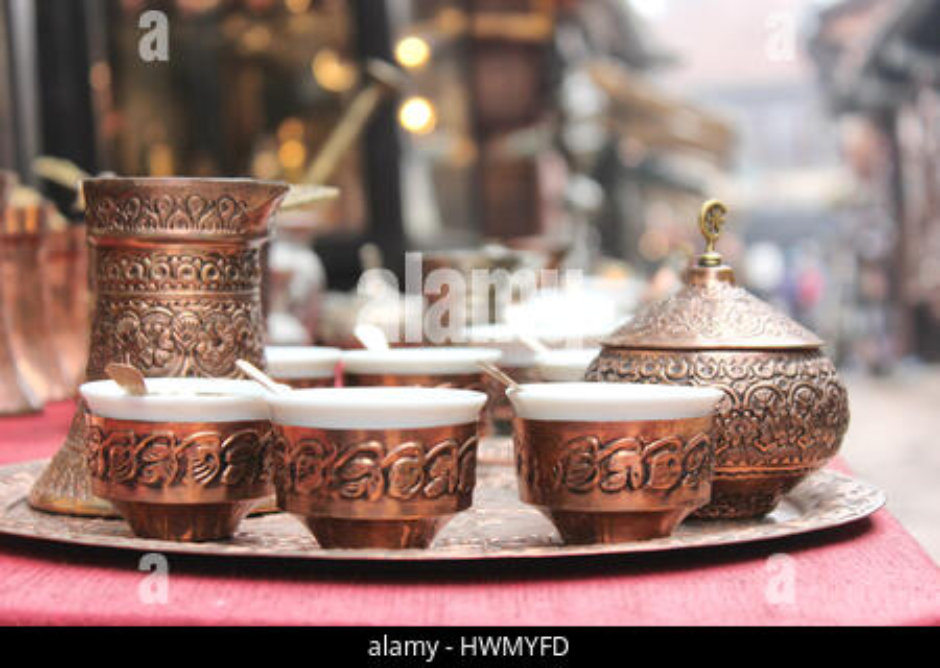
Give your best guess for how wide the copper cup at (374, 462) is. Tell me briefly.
About 2.3 inches across.

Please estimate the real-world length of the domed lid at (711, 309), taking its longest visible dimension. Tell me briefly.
About 2.9 inches, I think.

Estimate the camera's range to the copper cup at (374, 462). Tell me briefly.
It's 22.8 inches away.

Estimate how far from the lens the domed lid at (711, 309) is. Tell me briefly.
Around 26.8 inches.

